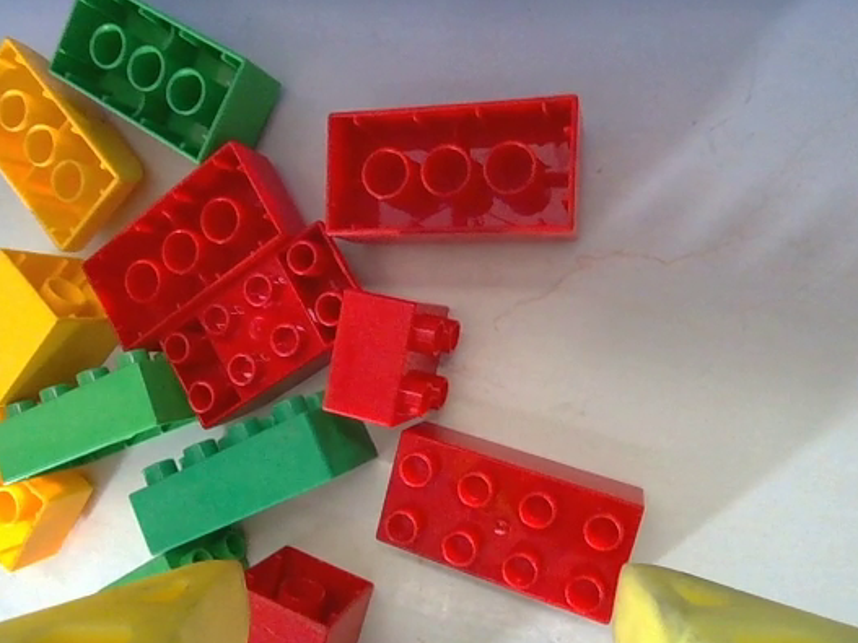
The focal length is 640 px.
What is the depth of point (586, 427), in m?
0.17
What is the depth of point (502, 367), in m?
0.18
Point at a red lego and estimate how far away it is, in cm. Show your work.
Pixel: (544, 528)
Edge pixels: (390, 483), (628, 557)
Size in pixels = √((628 − 390)² + (557 − 483)²) = 249 px
True size ≈ 6.2 cm
Distance = focal length × true size ÷ size in pixels = 640 × 6.2 ÷ 249 = 15.9 cm
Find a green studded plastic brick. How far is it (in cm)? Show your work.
Pixel: (153, 70)
Edge pixels: (67, 25), (259, 131)
Size in pixels = √((259 − 67)² + (131 − 25)²) = 219 px
True size ≈ 6.7 cm
Distance = focal length × true size ÷ size in pixels = 640 × 6.7 ÷ 219 = 19.6 cm
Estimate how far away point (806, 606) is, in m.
0.16
